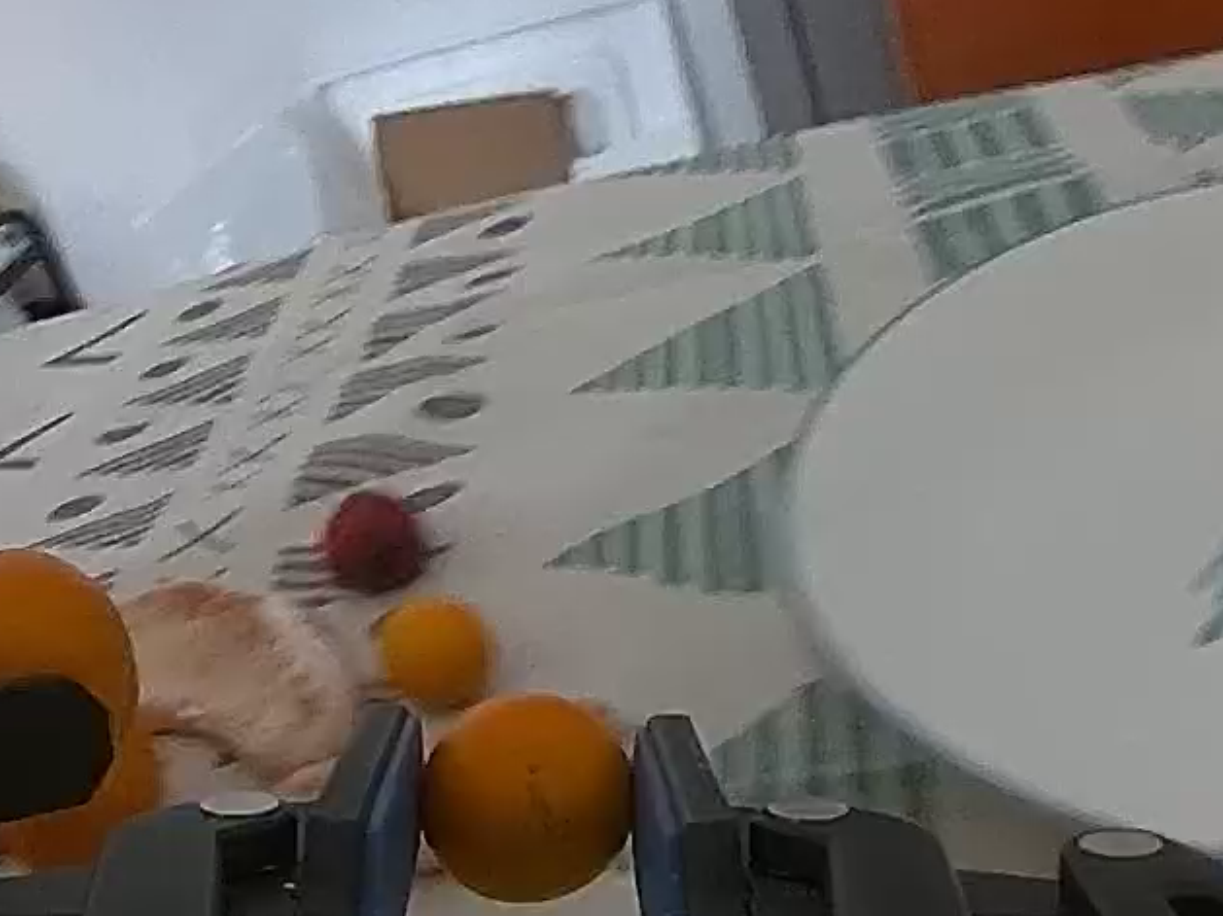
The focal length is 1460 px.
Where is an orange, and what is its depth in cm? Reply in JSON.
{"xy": [522, 792], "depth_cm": 12.0}
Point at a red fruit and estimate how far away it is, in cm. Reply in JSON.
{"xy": [372, 537], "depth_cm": 32.9}
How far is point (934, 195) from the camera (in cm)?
42.6
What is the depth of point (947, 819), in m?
0.22
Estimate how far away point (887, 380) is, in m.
0.28
